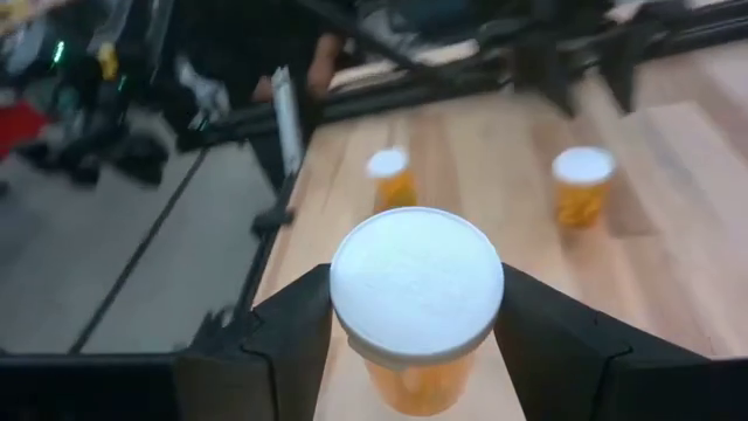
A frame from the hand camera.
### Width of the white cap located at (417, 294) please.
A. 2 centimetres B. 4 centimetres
B

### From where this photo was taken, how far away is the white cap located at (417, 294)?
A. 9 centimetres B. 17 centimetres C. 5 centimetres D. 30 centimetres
A

